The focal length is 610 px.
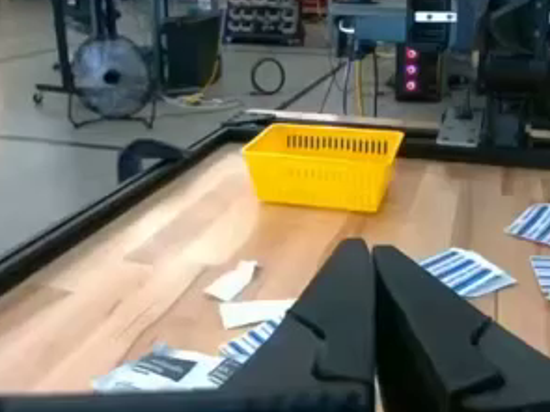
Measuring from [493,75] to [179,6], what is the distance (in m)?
3.371

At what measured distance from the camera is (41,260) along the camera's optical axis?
0.581 m

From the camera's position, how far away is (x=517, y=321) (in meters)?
0.492

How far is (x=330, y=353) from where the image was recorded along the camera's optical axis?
0.067m

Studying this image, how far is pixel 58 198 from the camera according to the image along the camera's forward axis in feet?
8.263

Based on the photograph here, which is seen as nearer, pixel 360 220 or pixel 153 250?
pixel 153 250

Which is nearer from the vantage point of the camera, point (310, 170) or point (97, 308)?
point (97, 308)

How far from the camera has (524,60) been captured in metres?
0.659

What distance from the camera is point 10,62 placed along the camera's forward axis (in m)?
4.398

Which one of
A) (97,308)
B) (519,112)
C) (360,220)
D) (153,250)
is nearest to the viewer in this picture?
(97,308)

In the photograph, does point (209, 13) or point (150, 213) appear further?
point (209, 13)

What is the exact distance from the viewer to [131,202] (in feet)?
2.309

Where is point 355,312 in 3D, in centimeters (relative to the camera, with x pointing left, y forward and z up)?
(-1.0, 7.8, -1.3)

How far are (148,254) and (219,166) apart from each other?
0.217 m

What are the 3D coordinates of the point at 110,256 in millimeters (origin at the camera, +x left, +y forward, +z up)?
(156, 597, -47)

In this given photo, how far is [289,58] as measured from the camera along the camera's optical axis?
3918mm

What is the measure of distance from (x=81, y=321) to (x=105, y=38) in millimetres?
3184

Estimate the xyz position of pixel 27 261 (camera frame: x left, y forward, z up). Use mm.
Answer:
(221, 565, -49)

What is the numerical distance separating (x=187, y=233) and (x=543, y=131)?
53.5cm

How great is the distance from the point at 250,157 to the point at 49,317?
0.275 meters

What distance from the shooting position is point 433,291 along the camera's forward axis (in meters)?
0.084

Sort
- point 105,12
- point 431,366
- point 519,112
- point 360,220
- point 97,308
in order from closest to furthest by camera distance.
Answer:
point 431,366, point 97,308, point 360,220, point 519,112, point 105,12

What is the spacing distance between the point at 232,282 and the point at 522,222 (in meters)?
0.319
